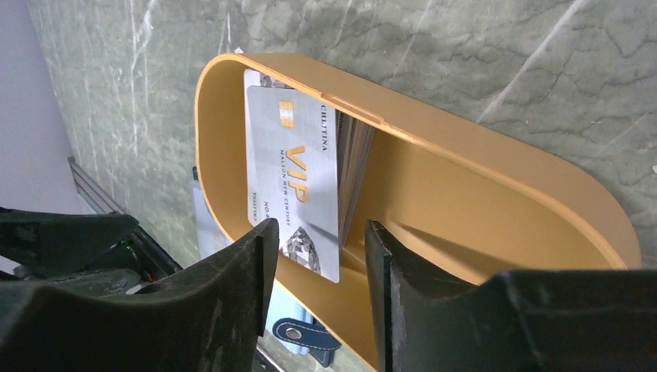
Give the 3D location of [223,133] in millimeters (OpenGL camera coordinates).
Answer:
(-60, 27, -181)

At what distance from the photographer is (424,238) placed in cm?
15.5

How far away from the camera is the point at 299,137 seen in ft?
0.466

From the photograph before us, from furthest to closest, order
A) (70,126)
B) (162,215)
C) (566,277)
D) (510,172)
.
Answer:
(70,126), (162,215), (510,172), (566,277)

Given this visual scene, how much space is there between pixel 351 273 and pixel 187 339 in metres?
0.125

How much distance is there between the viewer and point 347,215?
0.167m

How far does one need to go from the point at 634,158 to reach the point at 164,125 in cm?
32.2

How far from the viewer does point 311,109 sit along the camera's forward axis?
0.132 m

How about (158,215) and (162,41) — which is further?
(158,215)

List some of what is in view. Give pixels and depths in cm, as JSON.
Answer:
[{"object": "top credit card", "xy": [290, 163], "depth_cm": 15.1}, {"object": "tray", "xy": [496, 155], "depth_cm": 9.6}]

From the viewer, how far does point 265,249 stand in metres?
0.127

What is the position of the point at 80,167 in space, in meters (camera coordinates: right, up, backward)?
(-0.449, 0.030, -0.589)

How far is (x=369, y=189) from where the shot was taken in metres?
0.164

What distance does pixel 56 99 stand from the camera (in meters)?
0.554

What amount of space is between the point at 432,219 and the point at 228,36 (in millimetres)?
162

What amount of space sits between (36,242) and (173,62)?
16.4 centimetres

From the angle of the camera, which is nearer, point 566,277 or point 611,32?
point 566,277

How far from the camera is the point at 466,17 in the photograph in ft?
0.382
